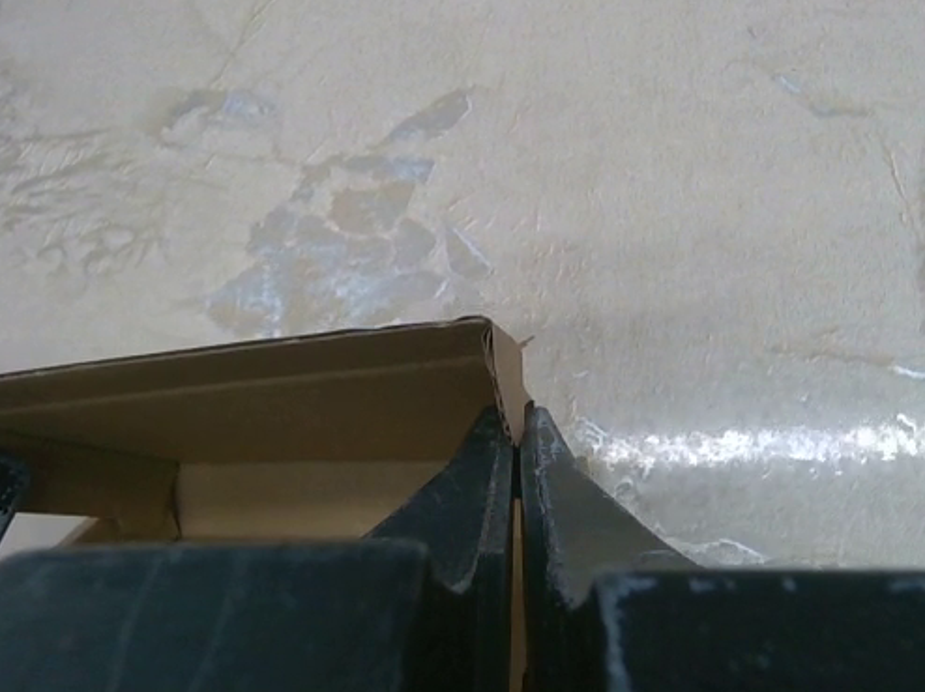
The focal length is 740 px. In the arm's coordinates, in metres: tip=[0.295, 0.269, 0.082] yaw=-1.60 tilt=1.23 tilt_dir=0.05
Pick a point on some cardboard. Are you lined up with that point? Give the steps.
Cardboard: at (308, 436)
Where the gripper would land if lowered vertically: (517, 425)
Gap right in the image ≈ -0.059 m
Gap up in the image ≈ 0.005 m
Image right, in the arm's axes = (cos(yaw), sin(yaw)) = (cos(-1.60), sin(-1.60)) = (-0.029, -1.000)
Image up, in the arm's axes = (-sin(yaw), cos(yaw)) = (1.000, -0.029)
Move = gap right × image right + gap up × image up = -0.059 × (-0.029, -1.000) + 0.005 × (1.000, -0.029) = (0.007, 0.059) m
Target = tip + move = (0.295, 0.269) + (0.007, 0.059) = (0.302, 0.328) m
Distance to move = √(0.007² + 0.059²) = 0.059 m
Lined up (within 0.02 m)? 0.059 ≥ 0.02, so no
